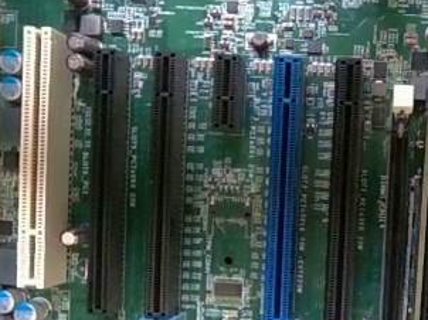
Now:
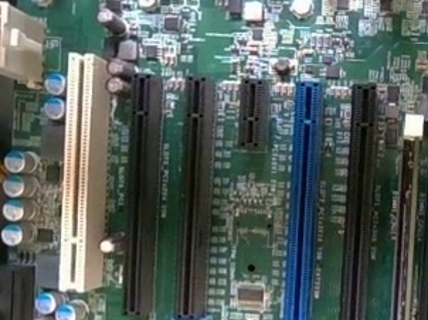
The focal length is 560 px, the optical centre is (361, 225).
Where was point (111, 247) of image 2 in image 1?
[74, 239]
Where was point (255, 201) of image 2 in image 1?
[232, 188]
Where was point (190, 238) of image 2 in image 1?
[160, 229]
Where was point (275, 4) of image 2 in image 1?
out of view
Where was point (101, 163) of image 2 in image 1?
[62, 148]
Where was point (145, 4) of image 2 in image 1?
out of view
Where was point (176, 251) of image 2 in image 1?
[146, 243]
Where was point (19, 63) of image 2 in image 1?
out of view
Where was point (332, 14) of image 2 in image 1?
out of view
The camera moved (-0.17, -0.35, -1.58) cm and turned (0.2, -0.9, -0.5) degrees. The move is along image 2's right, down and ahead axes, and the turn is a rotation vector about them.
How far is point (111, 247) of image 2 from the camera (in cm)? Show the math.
In image 1: (74, 239)
Lens distortion: small
Corrected for the turn = (74, 239) rotated by (-0.2, 0.9, 0.5) degrees = (85, 238)
Parallax in x = 85 - 111 = -26 px
Pixels from centre = 85 - 361 = -276 px
Depth = (focal length * move right - pixels from centre * move ahead) / parallax = (560 * (-0.17) - (-276) * (-1.58)) / (-26) = (-95.2 - 436.08) / (-26) = -531.28 / (-26) = 20.4 cm
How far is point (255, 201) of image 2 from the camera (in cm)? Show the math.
In image 1: (232, 188)
Lens distortion: small
Corrected for the turn = (232, 188) rotated by (-0.2, 0.9, 0.5) degrees = (242, 189)
Parallax in x = 242 - 255 = -13 px
Pixels from centre = 242 - 361 = -119 px
Depth = (focal length * move right - pixels from centre * move ahead) / parallax = (560 * (-0.17) - (-119) * (-1.58)) / (-13) = (-95.2 - 188.02) / (-13) = -283.22 / (-13) = 21.8 cm
